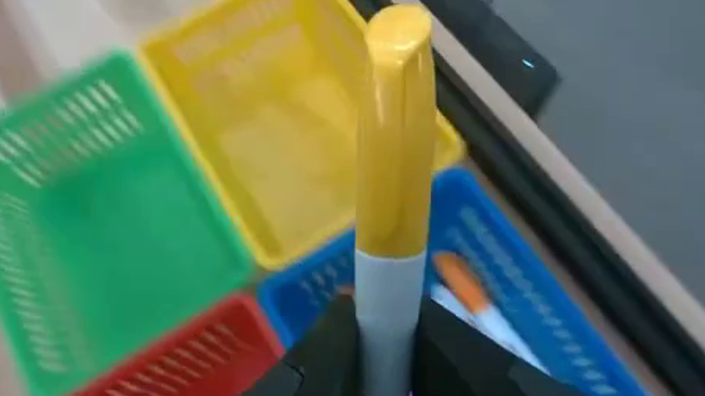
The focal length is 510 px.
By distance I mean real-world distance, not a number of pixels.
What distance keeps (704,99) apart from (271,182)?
4.423 ft

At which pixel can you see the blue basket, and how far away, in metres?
(542, 309), 0.238 metres

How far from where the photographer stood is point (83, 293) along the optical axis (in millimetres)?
283

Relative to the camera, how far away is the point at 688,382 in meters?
0.245

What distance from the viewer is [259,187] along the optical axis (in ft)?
0.995

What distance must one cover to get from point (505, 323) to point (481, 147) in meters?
0.099

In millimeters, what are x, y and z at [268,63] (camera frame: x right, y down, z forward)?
(-53, -85, 325)

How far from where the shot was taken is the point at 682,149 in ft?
4.031

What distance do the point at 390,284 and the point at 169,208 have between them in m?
0.244

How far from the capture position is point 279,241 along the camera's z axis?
0.948 feet

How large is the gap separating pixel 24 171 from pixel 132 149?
61mm

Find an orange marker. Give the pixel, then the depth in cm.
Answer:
[458,279], 26.9 cm

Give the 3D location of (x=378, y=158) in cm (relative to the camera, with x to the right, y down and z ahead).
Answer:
(0.4, -0.6, 7.8)

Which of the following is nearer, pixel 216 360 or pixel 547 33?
pixel 216 360

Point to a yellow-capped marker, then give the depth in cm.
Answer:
(395, 176), 7.9 cm

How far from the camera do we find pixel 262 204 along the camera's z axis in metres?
0.298

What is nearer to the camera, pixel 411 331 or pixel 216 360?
pixel 411 331

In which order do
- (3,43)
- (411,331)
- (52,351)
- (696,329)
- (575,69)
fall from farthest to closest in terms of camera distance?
(575,69) → (3,43) → (696,329) → (52,351) → (411,331)

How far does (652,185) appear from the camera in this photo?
1196 mm

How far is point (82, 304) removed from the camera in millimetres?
279
